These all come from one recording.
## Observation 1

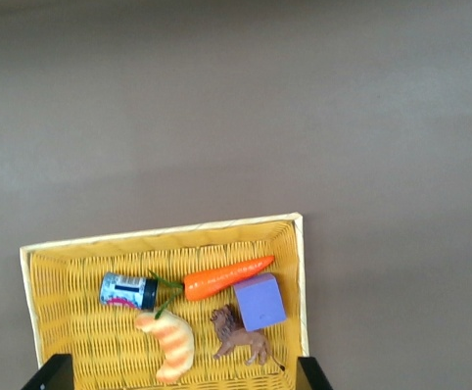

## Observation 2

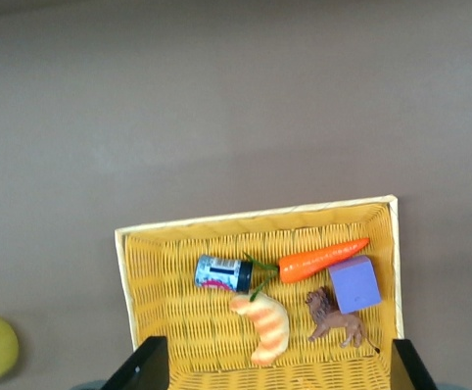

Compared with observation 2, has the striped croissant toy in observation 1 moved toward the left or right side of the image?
left

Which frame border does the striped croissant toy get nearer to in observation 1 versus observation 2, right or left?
left

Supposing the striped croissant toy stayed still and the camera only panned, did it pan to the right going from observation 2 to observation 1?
yes

